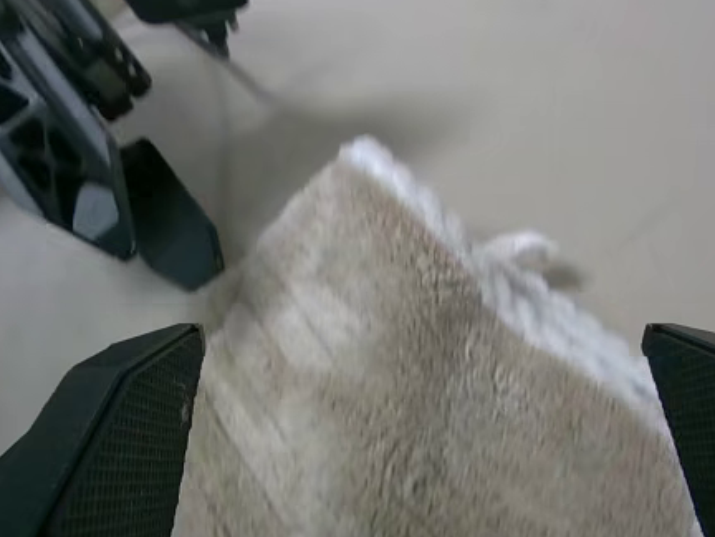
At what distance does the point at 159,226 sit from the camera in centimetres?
23.0

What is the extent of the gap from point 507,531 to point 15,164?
0.513ft

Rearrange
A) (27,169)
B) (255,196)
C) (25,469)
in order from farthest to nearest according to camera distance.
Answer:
(255,196) > (27,169) > (25,469)

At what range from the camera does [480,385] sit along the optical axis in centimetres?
18.5

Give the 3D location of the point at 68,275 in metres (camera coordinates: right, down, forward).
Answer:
(-0.105, 0.003, 0.237)

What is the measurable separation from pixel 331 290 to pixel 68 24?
4.47 inches

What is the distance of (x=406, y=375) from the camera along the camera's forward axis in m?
0.183

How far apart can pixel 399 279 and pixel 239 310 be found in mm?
56

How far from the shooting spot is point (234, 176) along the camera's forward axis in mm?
257

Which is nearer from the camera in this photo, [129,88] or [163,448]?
[163,448]

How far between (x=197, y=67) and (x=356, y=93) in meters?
0.078

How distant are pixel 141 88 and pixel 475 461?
159 millimetres

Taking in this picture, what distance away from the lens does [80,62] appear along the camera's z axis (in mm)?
199

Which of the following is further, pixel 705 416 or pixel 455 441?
pixel 455 441

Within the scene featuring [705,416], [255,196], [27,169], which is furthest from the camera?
[255,196]

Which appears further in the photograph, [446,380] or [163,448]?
[446,380]

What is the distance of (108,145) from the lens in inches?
6.40

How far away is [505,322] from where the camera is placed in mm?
195

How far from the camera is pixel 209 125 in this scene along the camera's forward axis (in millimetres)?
278

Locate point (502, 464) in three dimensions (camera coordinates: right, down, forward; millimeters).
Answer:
(39, 52, 175)

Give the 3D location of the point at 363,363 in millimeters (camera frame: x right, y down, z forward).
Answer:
(2, 27, 186)

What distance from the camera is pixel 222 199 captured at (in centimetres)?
24.9

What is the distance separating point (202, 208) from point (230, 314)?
0.177 ft
